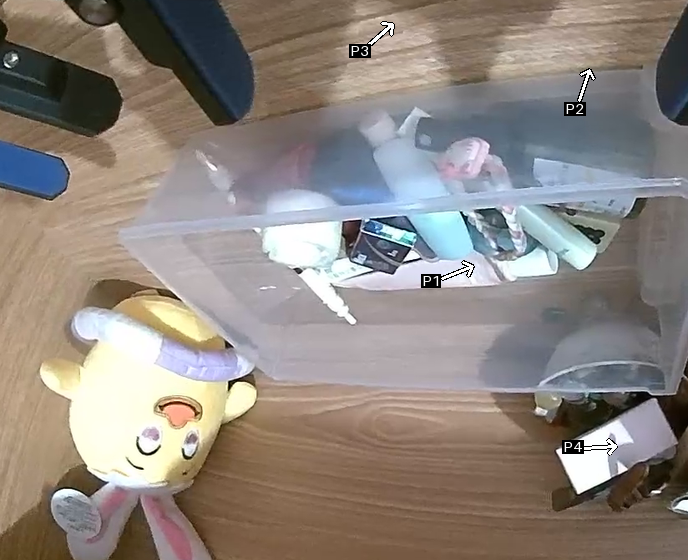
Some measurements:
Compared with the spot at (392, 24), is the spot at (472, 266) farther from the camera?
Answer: Yep.
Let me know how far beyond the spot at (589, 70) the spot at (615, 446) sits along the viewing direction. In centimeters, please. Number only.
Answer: 9.4
